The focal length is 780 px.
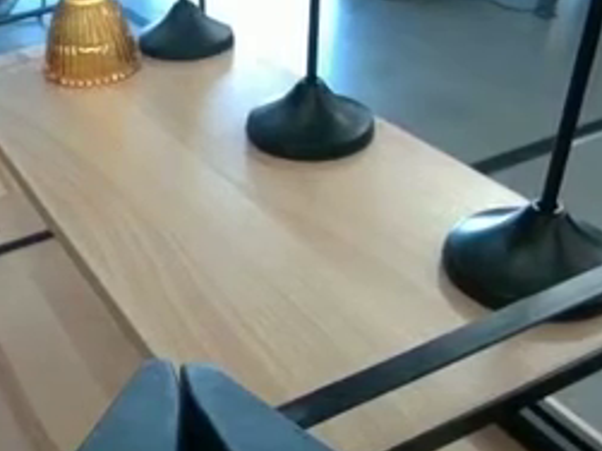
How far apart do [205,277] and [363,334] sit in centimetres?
7.2

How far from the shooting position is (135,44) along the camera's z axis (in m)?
0.527

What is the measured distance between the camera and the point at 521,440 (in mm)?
471

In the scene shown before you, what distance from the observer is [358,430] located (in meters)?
0.274

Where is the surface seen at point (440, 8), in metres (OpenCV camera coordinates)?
(0.545, -0.895, 3.517)

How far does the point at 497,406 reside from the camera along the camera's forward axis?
0.945ft

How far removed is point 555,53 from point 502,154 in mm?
786

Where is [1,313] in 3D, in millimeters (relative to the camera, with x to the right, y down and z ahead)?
(-216, 63, 535)

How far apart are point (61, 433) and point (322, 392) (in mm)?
258

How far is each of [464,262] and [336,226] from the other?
62 mm

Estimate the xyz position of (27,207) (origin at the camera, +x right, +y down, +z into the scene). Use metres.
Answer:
(-0.236, -0.017, 0.650)

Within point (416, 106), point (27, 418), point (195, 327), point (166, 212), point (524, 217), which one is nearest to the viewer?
point (195, 327)

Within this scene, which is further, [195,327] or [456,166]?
[456,166]

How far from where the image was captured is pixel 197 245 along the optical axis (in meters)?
0.356

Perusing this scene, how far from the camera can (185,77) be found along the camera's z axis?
512 mm

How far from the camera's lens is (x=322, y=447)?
0.264ft

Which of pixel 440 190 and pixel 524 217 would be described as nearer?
pixel 524 217

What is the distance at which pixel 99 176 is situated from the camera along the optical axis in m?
0.406

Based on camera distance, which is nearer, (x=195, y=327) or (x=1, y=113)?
(x=195, y=327)

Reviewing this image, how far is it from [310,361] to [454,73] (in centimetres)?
277.5

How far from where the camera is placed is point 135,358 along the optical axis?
503 millimetres

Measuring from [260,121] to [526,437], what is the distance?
0.231 metres

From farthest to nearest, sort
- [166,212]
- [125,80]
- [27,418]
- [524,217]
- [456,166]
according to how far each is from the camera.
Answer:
[125,80] → [27,418] → [456,166] → [166,212] → [524,217]
